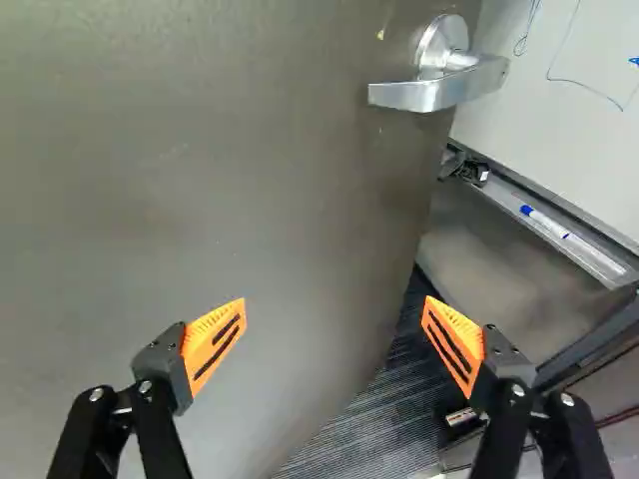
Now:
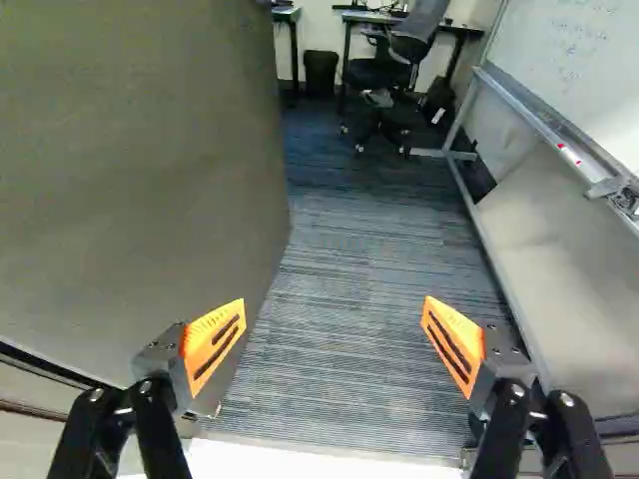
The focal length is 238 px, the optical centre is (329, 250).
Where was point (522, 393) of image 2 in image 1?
on the gripper
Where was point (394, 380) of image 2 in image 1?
[357, 409]
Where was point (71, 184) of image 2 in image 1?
out of view
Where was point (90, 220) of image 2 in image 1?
out of view
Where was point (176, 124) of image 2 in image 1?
out of view
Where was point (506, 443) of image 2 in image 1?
on the gripper
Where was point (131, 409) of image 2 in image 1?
on the gripper
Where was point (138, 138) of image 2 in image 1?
out of view
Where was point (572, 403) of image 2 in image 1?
on the gripper
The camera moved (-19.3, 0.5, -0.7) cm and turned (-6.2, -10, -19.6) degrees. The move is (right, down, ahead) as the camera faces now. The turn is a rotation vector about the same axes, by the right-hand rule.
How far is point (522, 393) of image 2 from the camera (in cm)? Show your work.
Match in image 1: it moves with the camera, so can't triangulate
Depth: about 10.2 cm
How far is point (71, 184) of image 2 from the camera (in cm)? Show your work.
Match in image 1: out of view, so can't triangulate
Depth: about 27.3 cm
